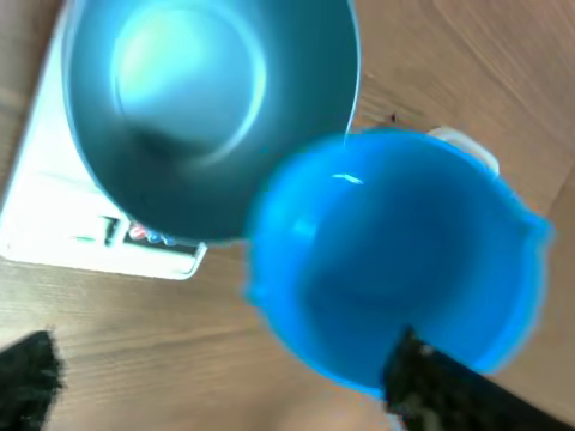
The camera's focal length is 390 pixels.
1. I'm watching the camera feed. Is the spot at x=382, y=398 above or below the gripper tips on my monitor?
below
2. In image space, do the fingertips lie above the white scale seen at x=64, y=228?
no
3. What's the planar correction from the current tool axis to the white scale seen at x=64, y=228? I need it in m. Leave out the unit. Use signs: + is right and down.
-0.112, 0.050
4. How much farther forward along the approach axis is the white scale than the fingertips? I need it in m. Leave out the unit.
0.161
